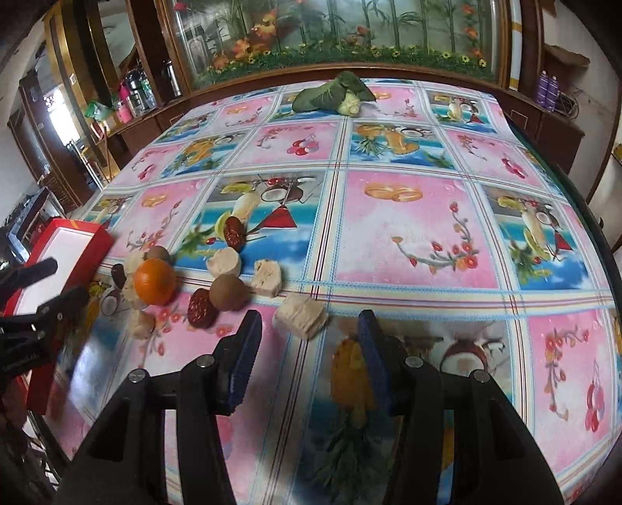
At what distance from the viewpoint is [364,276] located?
0.153 metres

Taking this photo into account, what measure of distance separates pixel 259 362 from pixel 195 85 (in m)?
1.585

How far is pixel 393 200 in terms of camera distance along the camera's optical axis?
0.193 m

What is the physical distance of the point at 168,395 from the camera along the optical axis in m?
0.061

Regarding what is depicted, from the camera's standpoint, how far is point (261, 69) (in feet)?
3.161

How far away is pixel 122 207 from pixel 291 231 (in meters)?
0.288

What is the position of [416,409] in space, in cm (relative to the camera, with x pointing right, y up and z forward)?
(3.1, -4.3, 5.2)

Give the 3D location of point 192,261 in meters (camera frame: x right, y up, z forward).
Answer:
(-0.097, -0.005, 0.184)

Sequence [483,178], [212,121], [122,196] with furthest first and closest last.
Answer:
1. [212,121]
2. [122,196]
3. [483,178]

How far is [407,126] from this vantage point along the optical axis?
0.291 metres

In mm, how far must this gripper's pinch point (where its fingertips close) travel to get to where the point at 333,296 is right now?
26

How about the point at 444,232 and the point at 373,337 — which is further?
the point at 444,232

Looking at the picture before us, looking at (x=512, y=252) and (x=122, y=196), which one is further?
(x=122, y=196)

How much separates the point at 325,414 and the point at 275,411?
0.027 meters

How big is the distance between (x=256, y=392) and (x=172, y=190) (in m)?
0.263

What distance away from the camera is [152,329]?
14.6cm

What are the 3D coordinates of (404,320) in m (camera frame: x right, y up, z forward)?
(0.057, -0.038, 0.130)

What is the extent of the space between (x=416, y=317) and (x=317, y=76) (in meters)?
1.203

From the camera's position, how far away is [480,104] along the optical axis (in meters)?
0.306

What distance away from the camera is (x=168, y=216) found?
23.2 centimetres

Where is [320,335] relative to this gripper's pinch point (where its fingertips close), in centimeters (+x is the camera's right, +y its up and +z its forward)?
(0.6, -0.9, 0.3)

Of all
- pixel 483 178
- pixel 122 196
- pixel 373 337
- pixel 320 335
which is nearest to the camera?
pixel 373 337

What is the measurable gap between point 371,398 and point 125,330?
0.189m

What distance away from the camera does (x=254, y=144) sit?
303 millimetres

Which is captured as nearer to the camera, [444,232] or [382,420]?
[382,420]

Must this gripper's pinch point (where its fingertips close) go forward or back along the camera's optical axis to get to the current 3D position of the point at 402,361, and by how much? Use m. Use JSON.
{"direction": "back", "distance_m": 0.054}

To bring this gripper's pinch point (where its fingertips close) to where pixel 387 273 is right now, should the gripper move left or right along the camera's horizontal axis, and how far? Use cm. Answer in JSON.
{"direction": "right", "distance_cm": 5.1}
